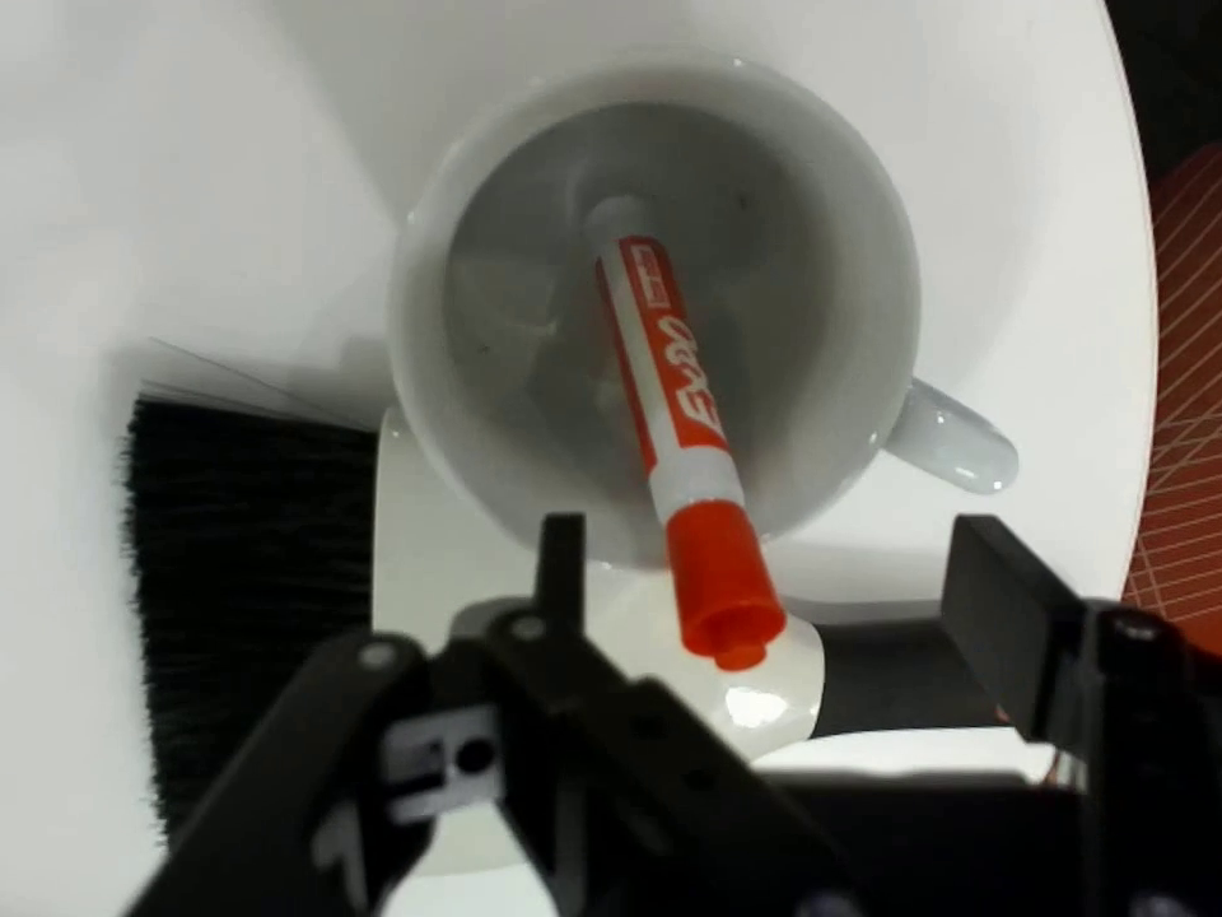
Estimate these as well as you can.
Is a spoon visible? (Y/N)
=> N.
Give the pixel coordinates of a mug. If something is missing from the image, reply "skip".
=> (880, 293)
